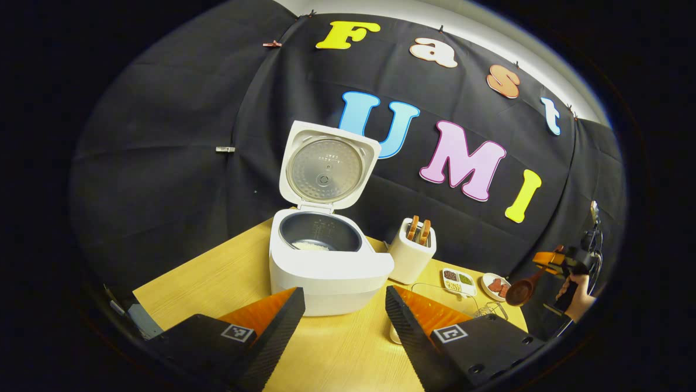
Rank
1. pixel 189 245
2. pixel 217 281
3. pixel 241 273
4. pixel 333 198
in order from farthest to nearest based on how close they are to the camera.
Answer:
pixel 189 245 → pixel 333 198 → pixel 241 273 → pixel 217 281

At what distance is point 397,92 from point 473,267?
948mm

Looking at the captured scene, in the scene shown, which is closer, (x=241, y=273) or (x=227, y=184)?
(x=241, y=273)

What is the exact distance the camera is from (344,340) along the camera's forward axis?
28.5 centimetres

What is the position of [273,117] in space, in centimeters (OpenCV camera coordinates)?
(-34.4, -42.2, 76.0)

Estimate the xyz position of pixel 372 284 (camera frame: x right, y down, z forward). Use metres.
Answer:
(0.044, 0.174, 0.289)

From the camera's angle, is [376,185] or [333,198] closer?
[333,198]

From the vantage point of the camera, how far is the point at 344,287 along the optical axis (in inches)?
10.65

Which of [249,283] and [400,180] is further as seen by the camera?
[400,180]

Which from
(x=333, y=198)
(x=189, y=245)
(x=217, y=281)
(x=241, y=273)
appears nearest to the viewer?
(x=217, y=281)

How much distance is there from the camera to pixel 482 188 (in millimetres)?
624

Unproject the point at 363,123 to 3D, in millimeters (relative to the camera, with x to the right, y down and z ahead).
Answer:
(64, -343, 720)

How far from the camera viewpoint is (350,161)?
0.48 m

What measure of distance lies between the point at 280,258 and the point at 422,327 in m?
0.24

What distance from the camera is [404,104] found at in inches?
26.12

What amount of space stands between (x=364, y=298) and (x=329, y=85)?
2.903 ft

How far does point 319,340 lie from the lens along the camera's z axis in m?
0.27

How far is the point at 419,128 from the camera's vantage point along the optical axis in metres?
0.68

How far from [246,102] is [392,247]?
95.6 centimetres

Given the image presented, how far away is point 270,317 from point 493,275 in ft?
3.06

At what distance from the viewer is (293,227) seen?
18.47 inches

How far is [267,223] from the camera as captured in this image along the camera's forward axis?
2.146ft

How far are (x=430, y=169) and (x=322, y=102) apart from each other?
0.57 m
